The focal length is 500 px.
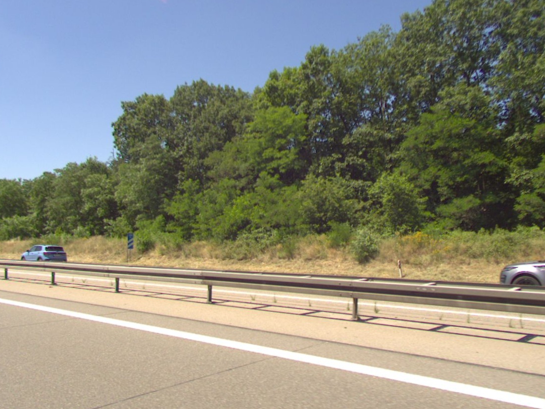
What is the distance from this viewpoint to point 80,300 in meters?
12.0

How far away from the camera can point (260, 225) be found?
40815mm

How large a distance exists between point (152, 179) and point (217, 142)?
30.8 feet

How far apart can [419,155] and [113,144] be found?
4655 centimetres

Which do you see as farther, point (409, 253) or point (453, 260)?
point (409, 253)

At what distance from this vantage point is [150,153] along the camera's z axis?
62.1 m

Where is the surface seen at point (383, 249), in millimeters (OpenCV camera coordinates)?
(7158, 2819, 32150)

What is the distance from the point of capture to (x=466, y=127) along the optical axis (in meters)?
39.4

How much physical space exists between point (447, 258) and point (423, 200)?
727 centimetres

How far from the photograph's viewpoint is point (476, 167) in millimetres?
40734

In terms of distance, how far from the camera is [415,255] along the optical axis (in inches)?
1195

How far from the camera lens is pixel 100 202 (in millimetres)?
72263

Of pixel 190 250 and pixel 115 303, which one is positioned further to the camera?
pixel 190 250

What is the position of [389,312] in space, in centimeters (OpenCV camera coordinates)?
(236, 212, 995)

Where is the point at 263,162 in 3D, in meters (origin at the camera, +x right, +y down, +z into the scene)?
(-0.90, -4.15, 51.11)

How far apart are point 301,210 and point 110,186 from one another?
1883 inches

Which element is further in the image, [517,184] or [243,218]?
[243,218]

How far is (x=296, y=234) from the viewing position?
38651 mm

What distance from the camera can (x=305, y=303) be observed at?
1182cm

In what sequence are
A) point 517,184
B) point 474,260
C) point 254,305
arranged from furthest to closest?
point 517,184, point 474,260, point 254,305

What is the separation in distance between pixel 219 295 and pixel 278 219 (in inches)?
968

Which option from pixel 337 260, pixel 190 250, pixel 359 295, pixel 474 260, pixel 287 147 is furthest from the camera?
pixel 287 147

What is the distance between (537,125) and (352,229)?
15609 millimetres
